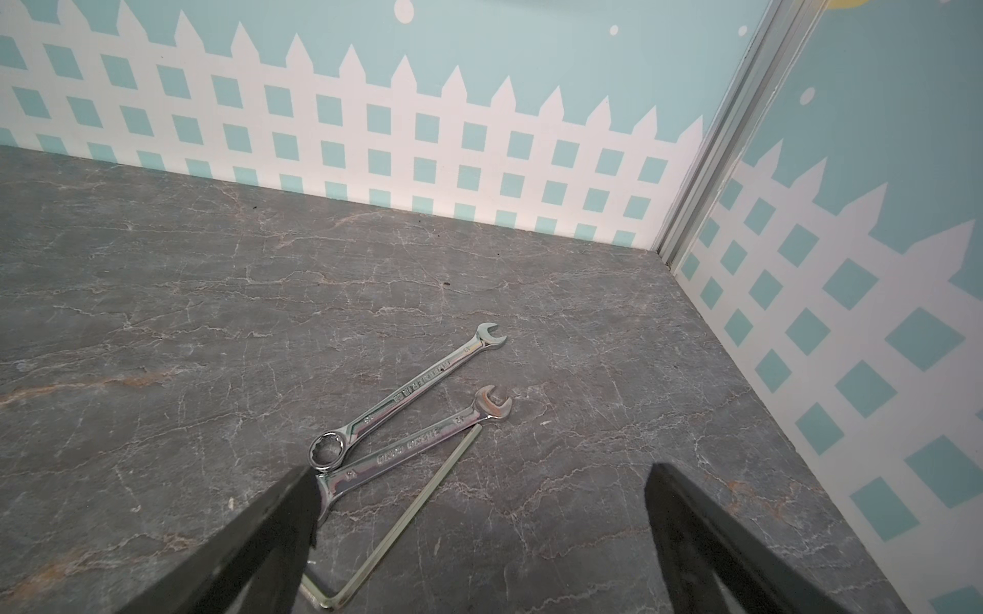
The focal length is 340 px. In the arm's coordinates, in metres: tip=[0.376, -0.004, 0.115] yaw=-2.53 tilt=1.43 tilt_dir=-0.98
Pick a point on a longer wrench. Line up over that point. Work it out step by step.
Longer wrench: pixel (415, 390)
Going straight down, the gripper lands: below the image
Offset right in the image ≈ -0.030 m
Offset up in the image ≈ 0.113 m
Image right, in the arm's axes = (cos(yaw), sin(yaw)) = (cos(-2.53), sin(-2.53)) = (-0.819, -0.574)
Image up, in the arm's axes = (-sin(yaw), cos(yaw)) = (0.574, -0.819)
Move = offset right × image right + offset up × image up = -0.030 × (-0.819, -0.574) + 0.113 × (0.574, -0.819) = (0.089, -0.075) m
Target = tip + move = (0.376, -0.004) + (0.089, -0.075) = (0.465, -0.079) m
Distance to move = √(0.089² + (-0.075)²) = 0.116 m
Lined up to begin with (within 0.02 m)? 0.116 ≥ 0.02, so no
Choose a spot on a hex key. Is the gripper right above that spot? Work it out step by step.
Hex key: pixel (405, 512)
Going straight down, the gripper lands: below the image
Offset right in the image ≈ -0.023 m
Offset up in the image ≈ 0.040 m
Image right, in the arm's axes = (cos(yaw), sin(yaw)) = (cos(-2.53), sin(-2.53)) = (-0.819, -0.574)
Image up, in the arm's axes = (-sin(yaw), cos(yaw)) = (0.574, -0.819)
Move = offset right × image right + offset up × image up = -0.023 × (-0.819, -0.574) + 0.040 × (0.574, -0.819) = (0.042, -0.020) m
Target = tip + move = (0.376, -0.004) + (0.042, -0.020) = (0.418, -0.024) m
Distance to move = √(0.042² + (-0.020)²) = 0.047 m
Lined up (within 0.02 m)? 0.047 ≥ 0.02, so no
